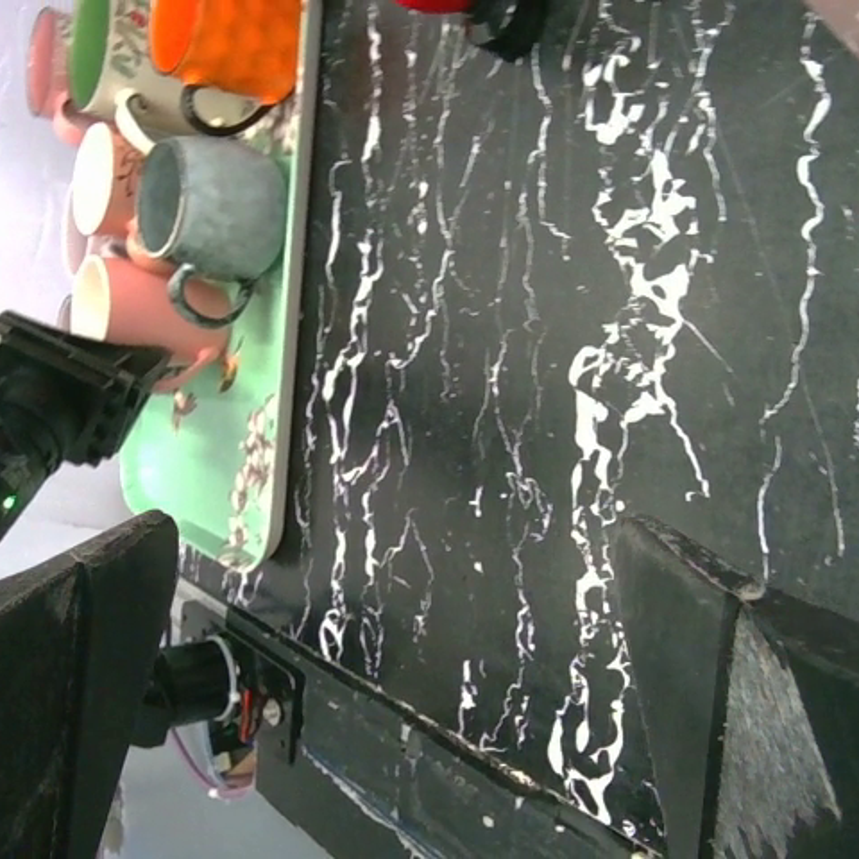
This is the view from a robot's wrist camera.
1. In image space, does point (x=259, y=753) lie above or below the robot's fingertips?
below
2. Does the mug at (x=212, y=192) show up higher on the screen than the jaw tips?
yes
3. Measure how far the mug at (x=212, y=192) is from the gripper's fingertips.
16.1 in
